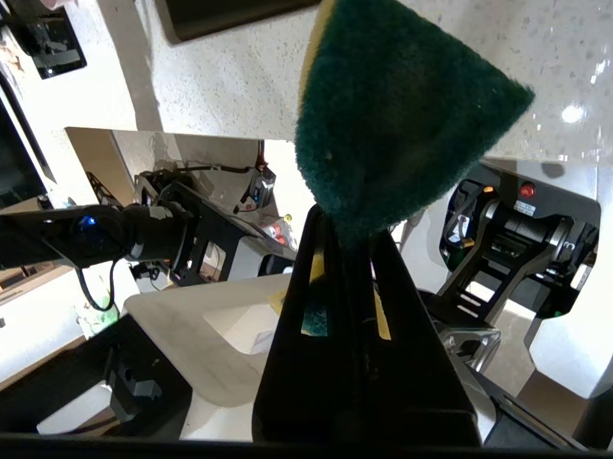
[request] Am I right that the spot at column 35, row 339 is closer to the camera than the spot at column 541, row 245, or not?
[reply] no
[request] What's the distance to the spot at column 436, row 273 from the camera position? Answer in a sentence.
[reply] The distance from the camera to the spot at column 436, row 273 comes out to 1.121 m.
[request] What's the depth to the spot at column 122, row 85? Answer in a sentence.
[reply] From where the picture was taken, the spot at column 122, row 85 is about 0.571 m away.
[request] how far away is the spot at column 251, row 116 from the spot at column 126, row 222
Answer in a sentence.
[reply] The estimated distance from the spot at column 251, row 116 to the spot at column 126, row 222 is 0.290 m.
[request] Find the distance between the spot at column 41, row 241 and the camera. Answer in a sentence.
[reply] The spot at column 41, row 241 sits 0.485 m from the camera.
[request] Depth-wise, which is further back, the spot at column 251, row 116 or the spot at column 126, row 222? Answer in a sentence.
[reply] Of the spot at column 251, row 116 and the spot at column 126, row 222, the camera is farther from the spot at column 126, row 222.
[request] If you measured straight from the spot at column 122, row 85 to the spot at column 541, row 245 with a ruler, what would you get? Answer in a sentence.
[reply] The direct distance between the spot at column 122, row 85 and the spot at column 541, row 245 works out to 0.880 m.
